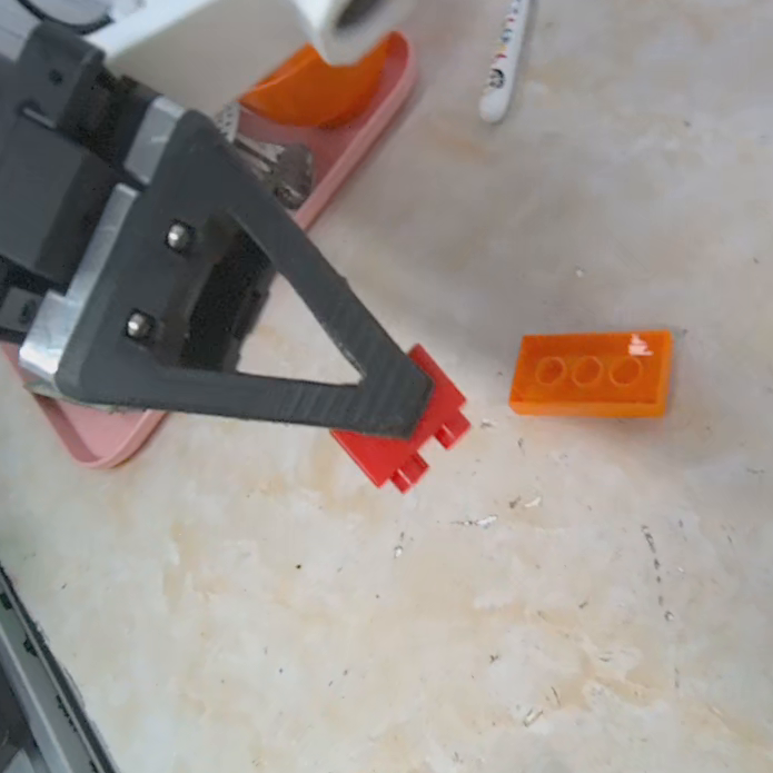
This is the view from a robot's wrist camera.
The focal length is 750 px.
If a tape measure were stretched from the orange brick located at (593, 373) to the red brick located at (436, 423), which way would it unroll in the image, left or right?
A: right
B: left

B: left

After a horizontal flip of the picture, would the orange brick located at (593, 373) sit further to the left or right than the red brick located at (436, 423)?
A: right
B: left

B: left

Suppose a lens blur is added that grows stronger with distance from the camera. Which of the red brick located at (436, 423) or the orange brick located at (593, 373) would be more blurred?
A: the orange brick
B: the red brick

A: the orange brick

